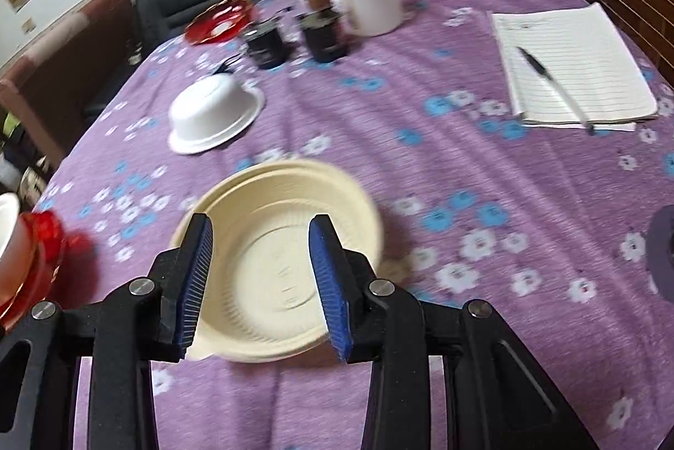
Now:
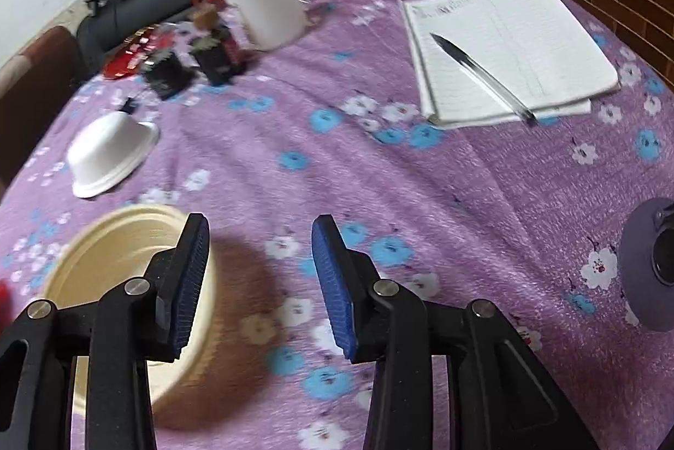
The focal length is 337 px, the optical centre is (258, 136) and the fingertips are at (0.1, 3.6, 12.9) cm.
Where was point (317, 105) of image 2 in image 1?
[429, 92]
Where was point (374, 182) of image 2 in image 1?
[482, 160]
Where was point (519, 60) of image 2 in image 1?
[585, 81]
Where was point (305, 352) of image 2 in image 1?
[431, 291]
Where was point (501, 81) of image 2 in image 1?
[571, 95]
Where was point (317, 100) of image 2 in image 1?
[428, 88]
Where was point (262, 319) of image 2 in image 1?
[394, 264]
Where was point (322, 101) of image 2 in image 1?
[432, 90]
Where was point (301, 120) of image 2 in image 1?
[414, 103]
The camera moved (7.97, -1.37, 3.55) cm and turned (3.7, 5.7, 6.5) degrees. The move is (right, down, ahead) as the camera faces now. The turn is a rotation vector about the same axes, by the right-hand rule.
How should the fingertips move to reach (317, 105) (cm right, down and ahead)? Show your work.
In image 1: (429, 92)
Lens distortion: too large to triangulate
Depth by eye ≈ 26.8 cm
Right of the camera = (x − centre x) × depth / focal length = (317 − 258) × 26.8 / 337 = 4.7 cm
Down from the camera = (y − centre y) × depth / focal length = (105 − 136) × 26.8 / 337 = -2.5 cm
Offset = (right, down, depth) − fingertips = (4.7, -2.5, 26.8) − (0.1, 3.6, 12.9) = (4.6, -6.1, 13.9) cm
Is that point where the fingertips would close? no
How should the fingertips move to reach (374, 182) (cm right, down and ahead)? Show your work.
In image 1: (482, 160)
Lens distortion: too large to triangulate
Depth by eye ≈ 20.6 cm
Right of the camera ≈ 7.5 cm
Down from the camera ≈ 3.0 cm
Offset = (right, down, depth) − fingertips = (7.5, 3.0, 20.6) − (0.1, 3.6, 12.9) = (7.4, -0.6, 7.7) cm
Is that point where the fingertips would close? no
